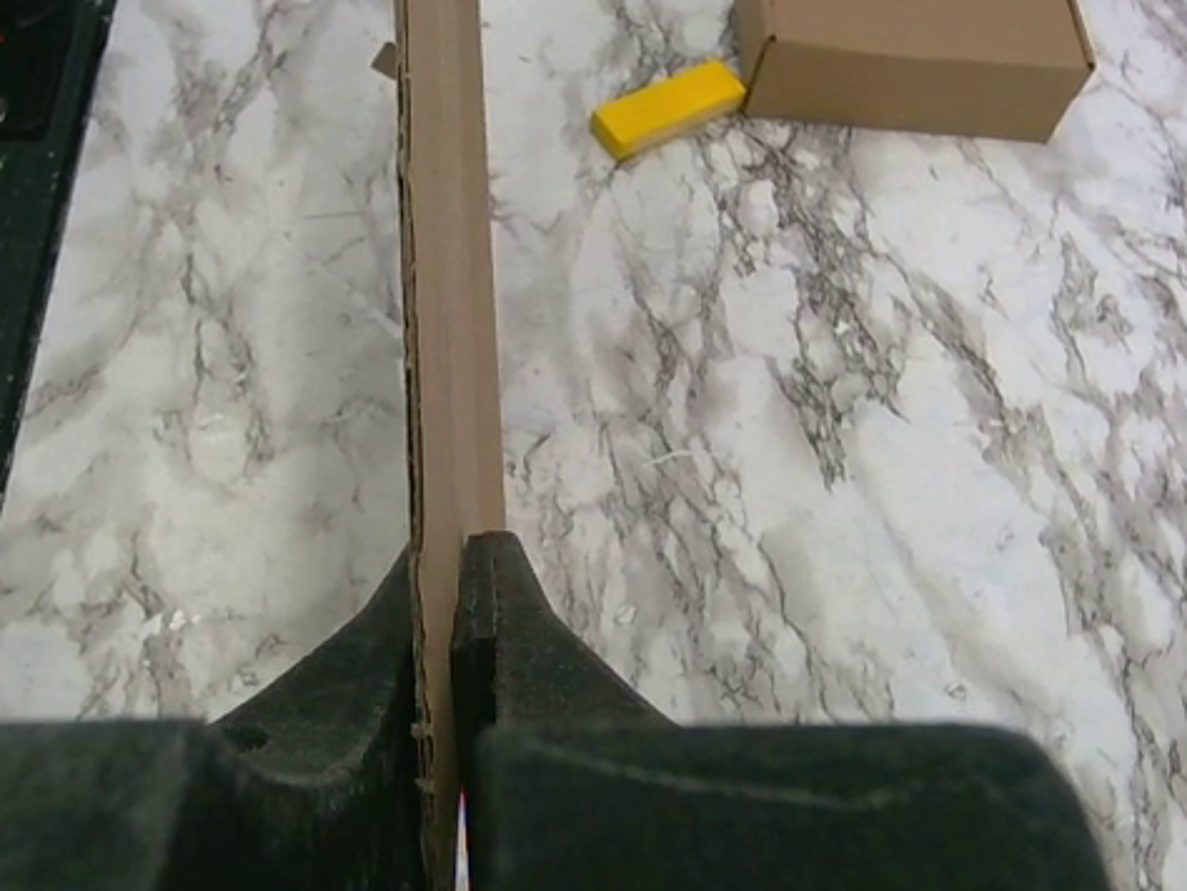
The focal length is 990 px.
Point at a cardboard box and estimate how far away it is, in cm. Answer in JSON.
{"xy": [900, 36], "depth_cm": 52.8}
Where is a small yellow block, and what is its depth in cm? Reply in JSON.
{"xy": [679, 103], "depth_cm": 54.5}
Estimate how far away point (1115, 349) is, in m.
0.505
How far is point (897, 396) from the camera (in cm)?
48.4
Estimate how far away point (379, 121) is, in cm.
54.8
